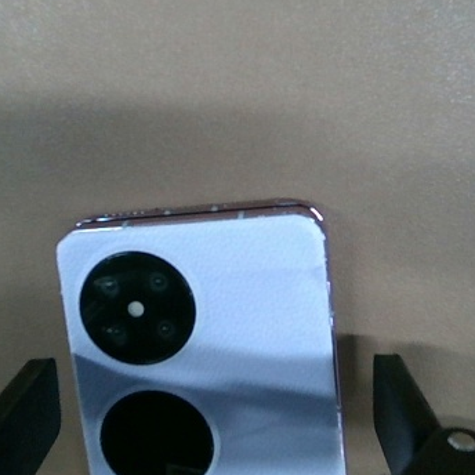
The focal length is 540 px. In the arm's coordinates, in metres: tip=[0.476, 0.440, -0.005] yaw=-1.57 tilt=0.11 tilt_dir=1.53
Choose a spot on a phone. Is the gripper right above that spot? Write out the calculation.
Phone: at (200, 348)
Going straight down, the gripper lands at: (216, 366)
Error right in the image ≈ 0.000 m
Error up in the image ≈ 0.017 m
Image right, in the arm's axes = (cos(yaw), sin(yaw)) = (cos(-1.57), sin(-1.57)) = (0.001, -1.000)
Image up, in the arm's axes = (-sin(yaw), cos(yaw)) = (1.000, 0.001)
Move = error right × image right + error up × image up = 0.000 × (0.001, -1.000) + 0.017 × (1.000, 0.001) = (0.017, 0.000) m
Goal = tip + move = (0.476, 0.440) + (0.017, 0.000) = (0.493, 0.440) m
Length of the move = √(0.017² + 0.000²) = 0.017 m
Lined up (within 0.02 m)? 0.017 < 0.02, so yes
